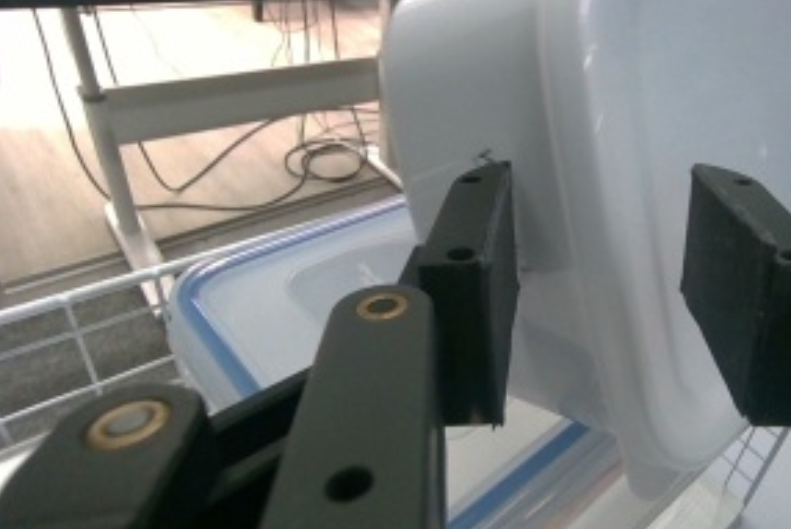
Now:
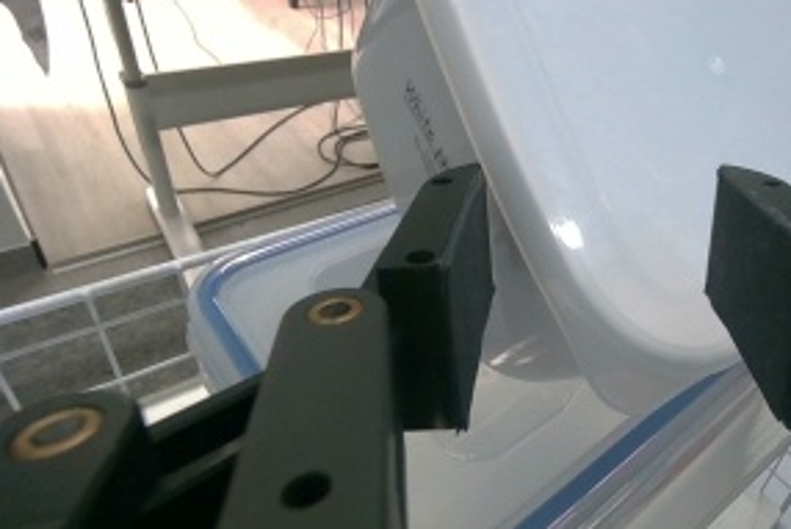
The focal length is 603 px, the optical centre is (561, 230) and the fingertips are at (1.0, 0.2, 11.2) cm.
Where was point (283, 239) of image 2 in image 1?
[258, 245]
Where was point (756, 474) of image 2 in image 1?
[710, 459]
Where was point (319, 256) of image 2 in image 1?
[293, 260]
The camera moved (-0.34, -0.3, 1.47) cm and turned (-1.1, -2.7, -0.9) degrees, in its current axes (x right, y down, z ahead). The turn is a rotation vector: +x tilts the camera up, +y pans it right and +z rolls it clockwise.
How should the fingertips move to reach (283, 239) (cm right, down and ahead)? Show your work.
In image 1: (258, 245)
Lens distortion: small
With the camera's turn undone = (258, 245) rotated by (1.1, 2.7, 0.9) degrees = (293, 229)
Shift in x = 293 − 283 = 10 px
Pixels from centre = 293 − 561 = -268 px
Depth = (focal length × move right − pixels from centre × move ahead) ÷ shift = (603 × (-0.34) − (-268) × 1.47) ÷ 10 = (-205.02 − (-393.96)) ÷ 10 = 188.94 ÷ 10 = 18.9 cm
Right of the camera = (x − centre x) × depth ÷ focal length = (283 − 561) × 18.9 ÷ 603 = -8.7 cm
Down from the camera = (y − centre y) × depth ÷ focal length = (239 − 230) × 18.9 ÷ 603 = 0.3 cm
Offset = (right, down, depth) − fingertips = (-8.7, 0.3, 18.9) − (1.0, 0.2, 11.2) = (-9.7, 0.1, 7.7) cm
Would closing now pinch that exact spot? no
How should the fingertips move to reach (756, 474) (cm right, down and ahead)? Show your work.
In image 1: (710, 459)
Lens distortion: small
With the camera's turn undone = (710, 459) rotated by (1.1, 2.7, 0.9) degrees = (736, 451)
Shift in y = 451 − 474 = -23 px
Pixels from centre = 451 − 230 = 221 px
Depth = (focal length × move down − pixels from centre × move ahead) ÷ shift = (603 × (-0.3) − 221 × 1.47) ÷ (-23) = (-180.9 − 324.87) ÷ (-23) = -505.77 ÷ (-23) = 22.0 cm
Right of the camera = (x − centre x) × depth ÷ focal length = (756 − 561) × 22.0 ÷ 603 = 7.1 cm
Down from the camera = (y − centre y) × depth ÷ focal length = (474 − 230) × 22.0 ÷ 603 = 8.9 cm
Offset = (right, down, depth) − fingertips = (7.1, 8.9, 22.0) − (1.0, 0.2, 11.2) = (6.1, 8.7, 10.8) cm
Would closing now pinch that exact spot? no
